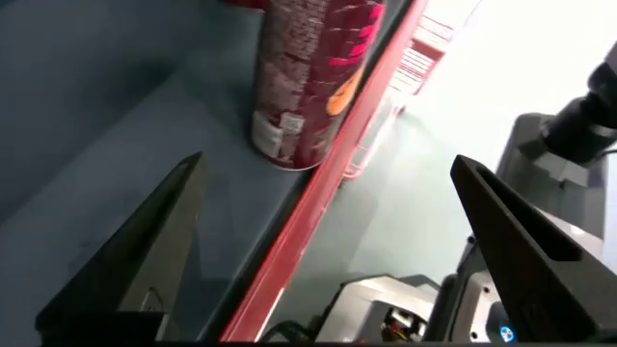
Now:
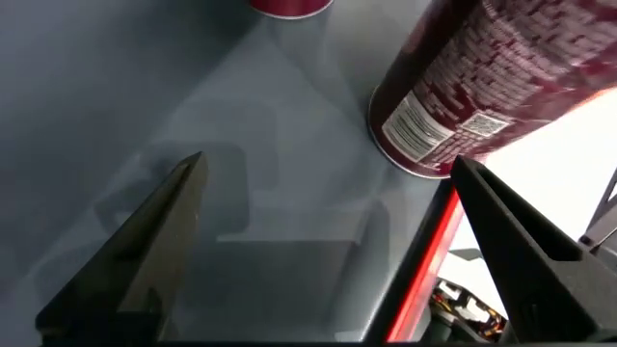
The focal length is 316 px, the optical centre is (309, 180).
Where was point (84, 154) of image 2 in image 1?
[50, 143]
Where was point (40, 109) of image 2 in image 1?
[18, 114]
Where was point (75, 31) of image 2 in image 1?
[49, 65]
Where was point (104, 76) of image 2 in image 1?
[69, 94]
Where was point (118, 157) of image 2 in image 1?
[75, 145]
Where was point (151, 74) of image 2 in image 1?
[104, 93]
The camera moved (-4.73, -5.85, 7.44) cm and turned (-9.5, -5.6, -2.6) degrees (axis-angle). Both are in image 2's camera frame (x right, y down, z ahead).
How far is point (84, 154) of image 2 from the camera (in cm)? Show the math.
Same point in image 1: (50, 143)
Lens distortion: small
Without the rotation = (50, 143) rotated by (9.5, 5.6, 2.6) degrees = (93, 82)
Shift in y = 82 - 154 = -72 px
Pixels from centre = 82 - 180 = -98 px
Depth = (focal length * move down - pixels from centre * move ahead) / shift = (316 * (-5.85) - (-98) * 7.44) / (-72) = (-1848.6 - (-729.12)) / (-72) = -1119.48 / (-72) = 15.5 cm
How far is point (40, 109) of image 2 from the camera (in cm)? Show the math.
Same point in image 1: (18, 114)
Lens distortion: small
Without the rotation = (18, 114) rotated by (9.5, 5.6, 2.6) degrees = (62, 52)
Shift in y = 52 - 109 = -57 px
Pixels from centre = 52 - 180 = -128 px
Depth = (focal length * move down - pixels from centre * move ahead) / shift = (316 * (-5.85) - (-128) * 7.44) / (-57) = (-1848.6 - (-952.32)) / (-57) = -896.28 / (-57) = 15.7 cm
